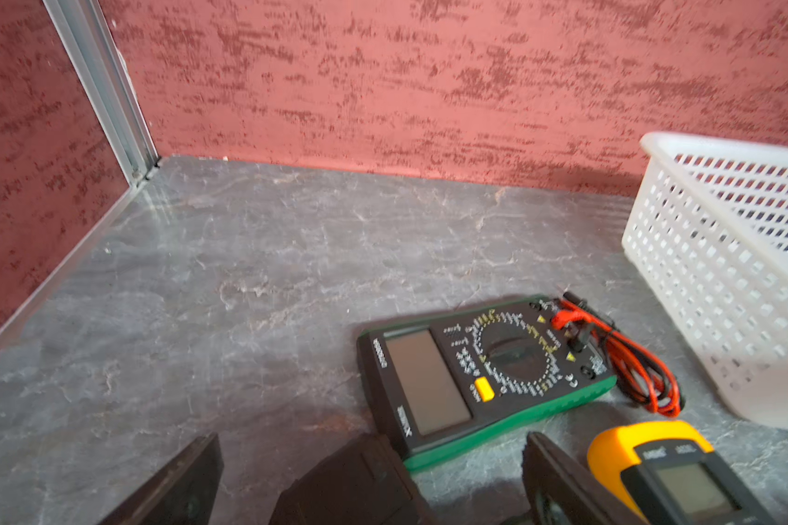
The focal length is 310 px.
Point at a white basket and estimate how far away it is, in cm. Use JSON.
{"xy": [719, 239], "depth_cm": 22.3}
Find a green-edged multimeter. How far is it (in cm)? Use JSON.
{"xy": [469, 374], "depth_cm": 20.3}
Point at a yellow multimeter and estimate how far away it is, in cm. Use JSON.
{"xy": [654, 463], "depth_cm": 16.7}
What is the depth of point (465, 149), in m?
0.43
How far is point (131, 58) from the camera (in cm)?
35.5
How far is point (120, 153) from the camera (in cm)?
39.2
